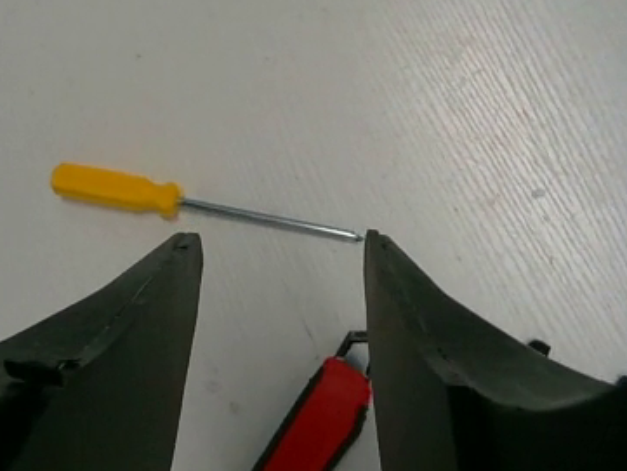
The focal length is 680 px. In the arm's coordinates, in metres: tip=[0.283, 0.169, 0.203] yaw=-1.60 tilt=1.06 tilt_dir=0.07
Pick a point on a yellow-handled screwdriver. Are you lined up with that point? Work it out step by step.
Yellow-handled screwdriver: pixel (87, 183)
Going straight down, the gripper lands at: (361, 274)
Error right in the image ≈ -0.139 m
Error up in the image ≈ 0.045 m
Image right, in the arm's axes = (cos(yaw), sin(yaw)) = (cos(-1.60), sin(-1.60)) = (-0.029, -1.000)
Image up, in the arm's axes = (-sin(yaw), cos(yaw)) = (1.000, -0.029)
Move = error right × image right + error up × image up = -0.139 × (-0.029, -1.000) + 0.045 × (1.000, -0.029) = (0.049, 0.138) m
Target = tip + move = (0.283, 0.169) + (0.049, 0.138) = (0.332, 0.307) m
Length of the move = √(0.049² + 0.138²) = 0.146 m
Lined up (within 0.02 m)? 0.146 ≥ 0.02, so no
